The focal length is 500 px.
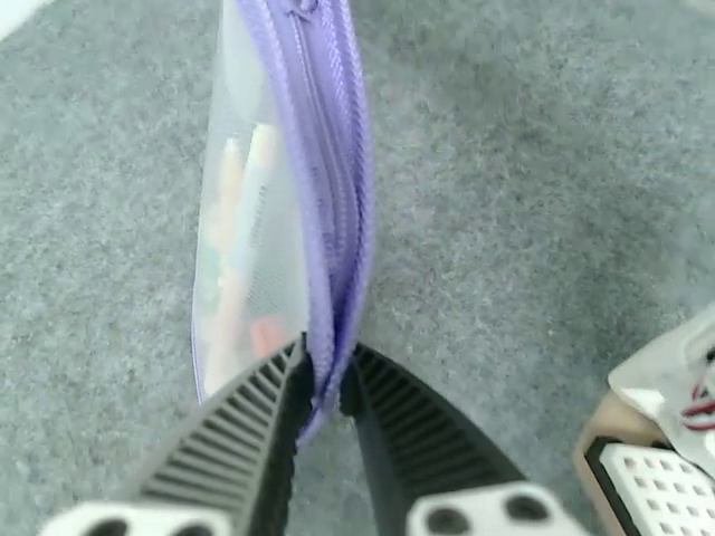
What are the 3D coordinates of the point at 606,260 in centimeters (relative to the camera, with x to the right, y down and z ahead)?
(14.9, -0.4, 30.2)

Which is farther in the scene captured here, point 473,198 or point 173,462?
point 473,198

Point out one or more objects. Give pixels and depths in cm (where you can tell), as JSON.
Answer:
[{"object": "brown block", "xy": [626, 421], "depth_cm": 25.0}, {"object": "pouch", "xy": [268, 223]}]

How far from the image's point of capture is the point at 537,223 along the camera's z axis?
0.313 metres

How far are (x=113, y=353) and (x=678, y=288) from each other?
13.08 inches

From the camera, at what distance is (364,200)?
4.66 inches

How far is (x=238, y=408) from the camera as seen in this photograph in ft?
0.331

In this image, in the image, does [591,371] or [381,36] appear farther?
[381,36]

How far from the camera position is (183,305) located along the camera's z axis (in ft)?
1.009

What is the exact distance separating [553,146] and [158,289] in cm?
26.9

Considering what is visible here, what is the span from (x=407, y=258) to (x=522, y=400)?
0.104 meters

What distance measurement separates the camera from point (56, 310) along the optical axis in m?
0.312

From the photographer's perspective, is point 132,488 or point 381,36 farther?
point 381,36

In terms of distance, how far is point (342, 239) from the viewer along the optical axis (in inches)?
4.69

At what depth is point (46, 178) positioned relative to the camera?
349 millimetres

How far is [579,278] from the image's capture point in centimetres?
29.9

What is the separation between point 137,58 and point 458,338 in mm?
314

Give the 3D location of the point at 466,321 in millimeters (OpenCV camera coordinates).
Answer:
(64, 31, 294)
